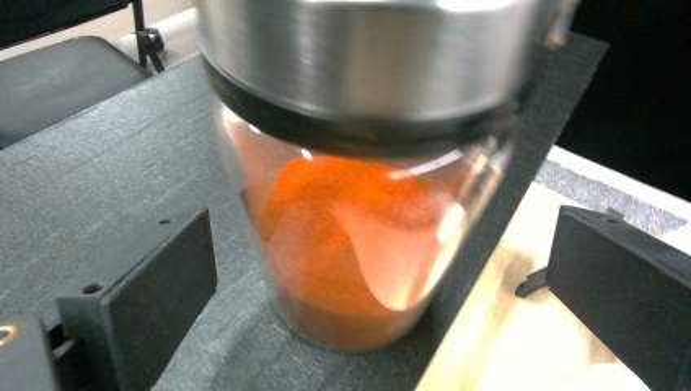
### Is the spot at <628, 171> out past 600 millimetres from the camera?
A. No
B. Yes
A

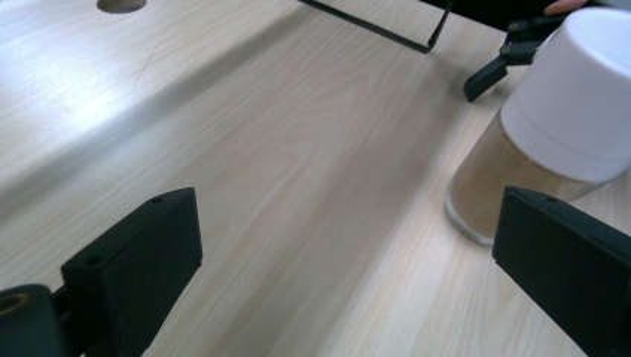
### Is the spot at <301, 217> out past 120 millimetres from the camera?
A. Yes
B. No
A

